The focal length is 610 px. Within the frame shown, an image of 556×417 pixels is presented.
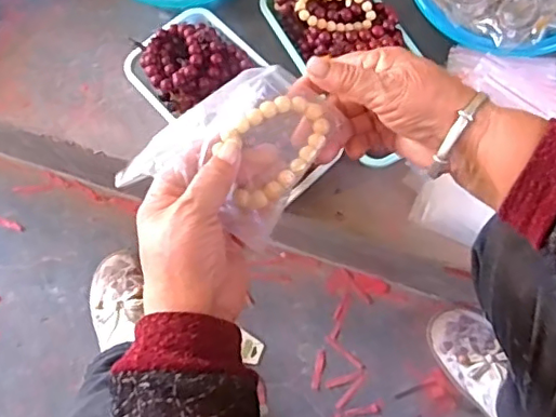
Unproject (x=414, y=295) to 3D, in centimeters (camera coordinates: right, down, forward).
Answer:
(18.6, 11.5, 84.6)

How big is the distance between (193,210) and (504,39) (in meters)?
0.465

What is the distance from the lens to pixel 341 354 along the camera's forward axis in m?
0.839

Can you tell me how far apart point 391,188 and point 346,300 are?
227 millimetres

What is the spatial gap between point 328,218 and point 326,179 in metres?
0.044

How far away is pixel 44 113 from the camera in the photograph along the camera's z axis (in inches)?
29.44

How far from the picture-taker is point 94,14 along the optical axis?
2.525 feet

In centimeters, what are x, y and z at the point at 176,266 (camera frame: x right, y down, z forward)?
(-5.8, 3.2, 34.9)

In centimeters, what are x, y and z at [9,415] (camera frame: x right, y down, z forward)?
(-35.9, 27.2, 83.8)

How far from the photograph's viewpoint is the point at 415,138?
390 mm

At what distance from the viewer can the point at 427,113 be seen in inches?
14.55

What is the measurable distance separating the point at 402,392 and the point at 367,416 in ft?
0.183

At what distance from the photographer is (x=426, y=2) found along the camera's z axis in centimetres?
67.7

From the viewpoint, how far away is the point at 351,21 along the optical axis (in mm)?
673

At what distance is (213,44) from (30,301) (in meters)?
0.467

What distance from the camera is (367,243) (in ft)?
2.297

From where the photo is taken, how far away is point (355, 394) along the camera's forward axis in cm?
82.2

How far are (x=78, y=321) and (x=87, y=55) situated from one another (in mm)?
363
